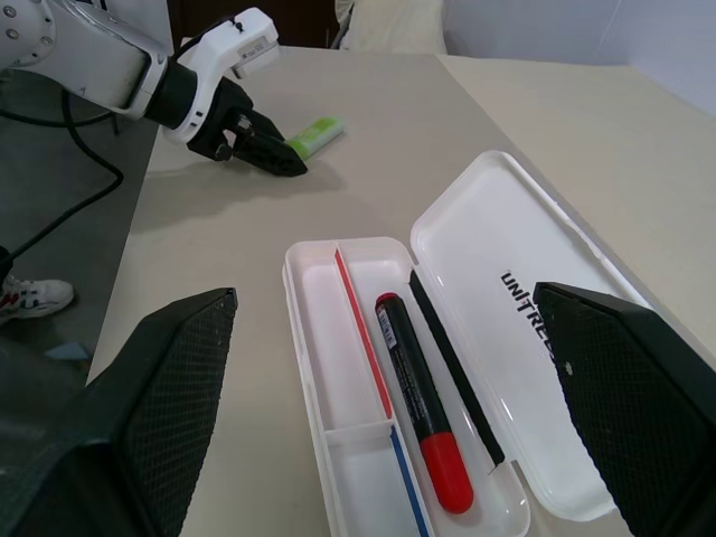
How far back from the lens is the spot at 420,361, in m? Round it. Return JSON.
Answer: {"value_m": 0.25}
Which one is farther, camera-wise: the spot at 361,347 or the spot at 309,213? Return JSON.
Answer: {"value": "spot at 309,213"}
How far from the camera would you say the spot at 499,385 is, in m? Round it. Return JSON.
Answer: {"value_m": 0.24}
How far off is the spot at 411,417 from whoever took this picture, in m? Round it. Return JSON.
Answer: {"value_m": 0.24}
